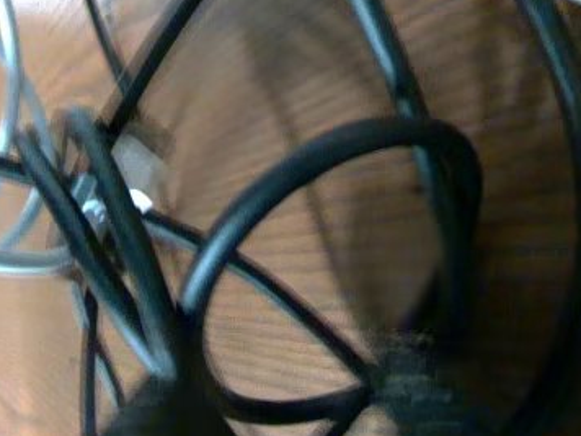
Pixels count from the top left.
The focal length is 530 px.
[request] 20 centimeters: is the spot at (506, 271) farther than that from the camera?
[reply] no
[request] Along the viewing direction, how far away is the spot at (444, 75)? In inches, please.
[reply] approx. 3.8 inches
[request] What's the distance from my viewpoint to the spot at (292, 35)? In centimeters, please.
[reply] approx. 13.3 centimeters
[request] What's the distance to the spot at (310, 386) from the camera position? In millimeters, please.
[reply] approx. 132 millimeters
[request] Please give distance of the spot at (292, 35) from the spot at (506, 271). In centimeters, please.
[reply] approx. 7.9 centimeters
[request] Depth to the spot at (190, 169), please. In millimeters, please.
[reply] approx. 180 millimeters
